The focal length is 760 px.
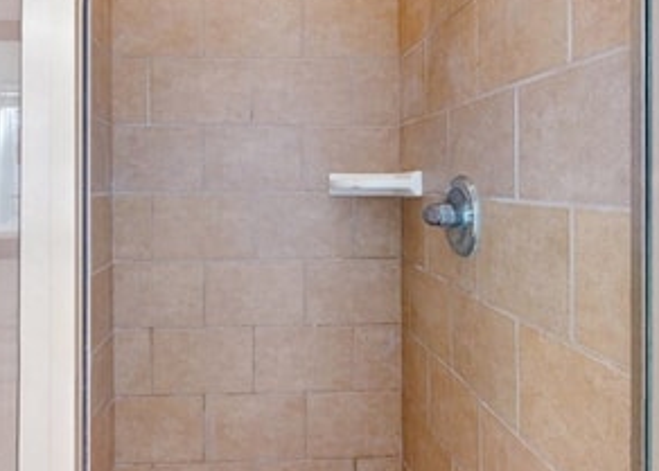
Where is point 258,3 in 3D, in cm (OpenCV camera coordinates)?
(-20, -66, 212)

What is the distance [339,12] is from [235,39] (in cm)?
30

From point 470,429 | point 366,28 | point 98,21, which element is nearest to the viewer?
point 470,429

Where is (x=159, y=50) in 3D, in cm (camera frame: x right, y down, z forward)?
(-47, -52, 211)

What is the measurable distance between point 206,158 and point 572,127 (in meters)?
1.33

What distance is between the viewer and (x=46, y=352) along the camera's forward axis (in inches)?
39.1

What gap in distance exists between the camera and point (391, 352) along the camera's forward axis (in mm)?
2219

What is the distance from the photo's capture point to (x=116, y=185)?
213 cm

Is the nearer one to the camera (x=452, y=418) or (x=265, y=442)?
(x=452, y=418)

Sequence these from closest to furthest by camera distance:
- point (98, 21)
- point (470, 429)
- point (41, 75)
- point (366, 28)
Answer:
point (41, 75)
point (470, 429)
point (98, 21)
point (366, 28)

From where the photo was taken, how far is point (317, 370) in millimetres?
2208

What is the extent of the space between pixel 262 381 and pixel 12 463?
52.0 inches

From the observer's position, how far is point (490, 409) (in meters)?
1.39

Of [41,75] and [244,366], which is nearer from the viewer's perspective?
[41,75]

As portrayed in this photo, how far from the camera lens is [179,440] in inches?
86.4

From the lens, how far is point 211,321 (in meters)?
2.18

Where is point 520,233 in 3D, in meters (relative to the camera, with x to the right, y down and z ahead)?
(0.30, 0.00, 1.20)

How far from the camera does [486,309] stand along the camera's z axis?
1.40 m

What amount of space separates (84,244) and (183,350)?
1170mm

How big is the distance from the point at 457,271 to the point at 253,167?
781mm

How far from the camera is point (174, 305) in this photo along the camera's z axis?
217cm

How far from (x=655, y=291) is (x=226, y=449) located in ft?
5.55

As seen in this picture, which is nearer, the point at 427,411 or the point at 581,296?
the point at 581,296
